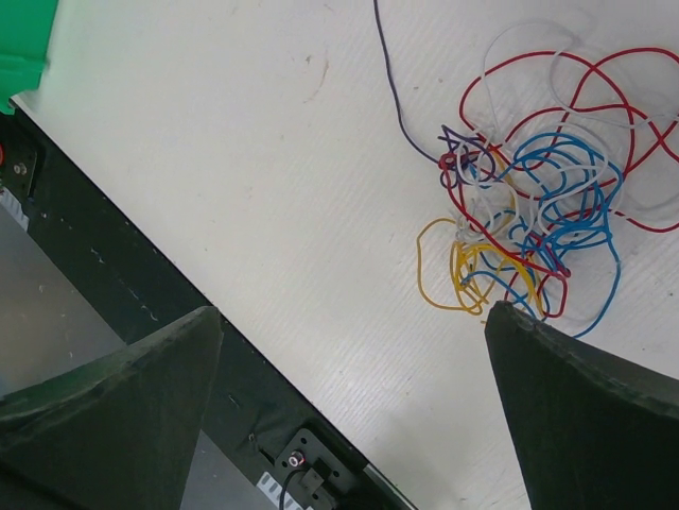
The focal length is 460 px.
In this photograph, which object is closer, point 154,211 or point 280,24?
point 280,24

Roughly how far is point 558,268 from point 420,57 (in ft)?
0.519

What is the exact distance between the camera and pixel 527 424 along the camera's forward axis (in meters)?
0.114

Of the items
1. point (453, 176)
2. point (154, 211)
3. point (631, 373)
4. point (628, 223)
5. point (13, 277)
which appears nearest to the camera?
point (631, 373)

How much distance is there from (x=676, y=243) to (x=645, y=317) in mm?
46

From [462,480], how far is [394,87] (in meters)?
0.293

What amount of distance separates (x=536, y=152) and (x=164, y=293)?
0.368m

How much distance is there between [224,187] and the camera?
398mm

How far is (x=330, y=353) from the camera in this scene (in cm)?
38.0

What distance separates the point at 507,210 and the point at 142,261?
1.186ft

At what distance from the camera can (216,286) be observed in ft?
1.401

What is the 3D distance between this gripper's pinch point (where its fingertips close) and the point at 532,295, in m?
0.176

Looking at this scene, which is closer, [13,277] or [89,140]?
[89,140]

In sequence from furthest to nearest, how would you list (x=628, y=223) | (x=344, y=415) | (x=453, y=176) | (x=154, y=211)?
(x=154, y=211), (x=344, y=415), (x=453, y=176), (x=628, y=223)

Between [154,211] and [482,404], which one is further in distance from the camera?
[154,211]

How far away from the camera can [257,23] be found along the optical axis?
34.8 cm

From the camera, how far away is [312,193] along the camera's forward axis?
1.166 feet

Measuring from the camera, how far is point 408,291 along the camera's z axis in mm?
333

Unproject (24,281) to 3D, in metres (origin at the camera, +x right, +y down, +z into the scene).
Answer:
(-0.401, 0.033, 0.595)

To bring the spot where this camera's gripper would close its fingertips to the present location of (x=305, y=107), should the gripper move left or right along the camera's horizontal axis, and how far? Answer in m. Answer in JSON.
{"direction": "left", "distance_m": 0.030}

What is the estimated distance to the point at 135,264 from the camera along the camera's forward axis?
47.9 cm

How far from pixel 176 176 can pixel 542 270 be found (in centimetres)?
32.0

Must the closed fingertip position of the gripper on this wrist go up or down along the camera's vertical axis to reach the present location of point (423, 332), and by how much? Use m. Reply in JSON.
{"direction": "down", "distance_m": 0.037}

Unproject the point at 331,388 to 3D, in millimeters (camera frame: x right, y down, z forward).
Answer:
(-6, 113, 387)

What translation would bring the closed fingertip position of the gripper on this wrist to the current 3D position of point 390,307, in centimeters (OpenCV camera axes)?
(3.4, 2.0, 19.4)

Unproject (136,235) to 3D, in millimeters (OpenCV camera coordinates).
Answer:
(-205, -20, 471)

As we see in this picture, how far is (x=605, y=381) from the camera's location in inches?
3.17
